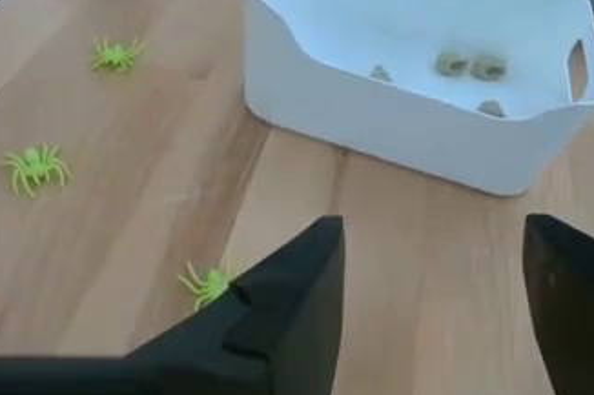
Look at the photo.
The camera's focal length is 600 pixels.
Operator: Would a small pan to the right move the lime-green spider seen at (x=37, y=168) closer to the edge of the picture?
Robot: Yes
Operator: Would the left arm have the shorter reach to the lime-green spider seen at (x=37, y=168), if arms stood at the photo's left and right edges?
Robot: Yes
